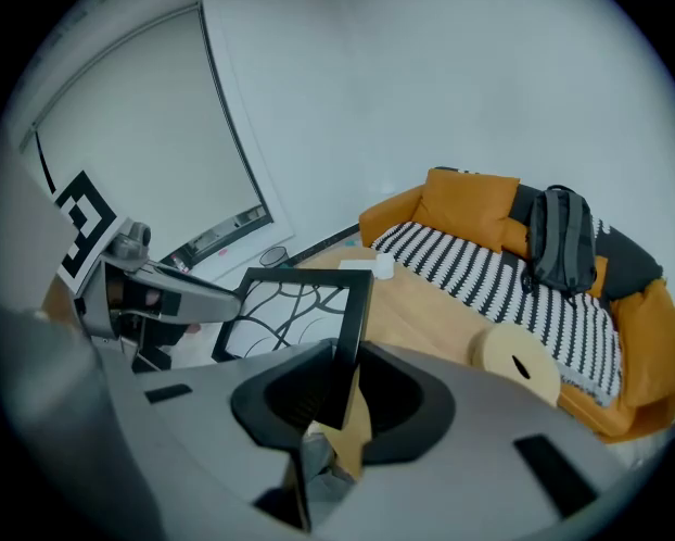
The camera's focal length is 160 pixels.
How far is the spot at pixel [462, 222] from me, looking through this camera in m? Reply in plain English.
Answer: Roughly 0.658 m from the viewpoint.
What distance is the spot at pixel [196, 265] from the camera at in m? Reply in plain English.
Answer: Looks like 1.241 m.
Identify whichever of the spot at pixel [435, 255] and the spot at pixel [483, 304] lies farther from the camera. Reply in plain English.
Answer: The spot at pixel [435, 255].
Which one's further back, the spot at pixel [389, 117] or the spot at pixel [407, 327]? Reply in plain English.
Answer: The spot at pixel [389, 117] is the more distant one.
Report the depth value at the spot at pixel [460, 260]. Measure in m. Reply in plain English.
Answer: Its depth is about 0.603 m.
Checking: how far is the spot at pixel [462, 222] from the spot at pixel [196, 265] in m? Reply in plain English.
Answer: About 1.996 m apart.
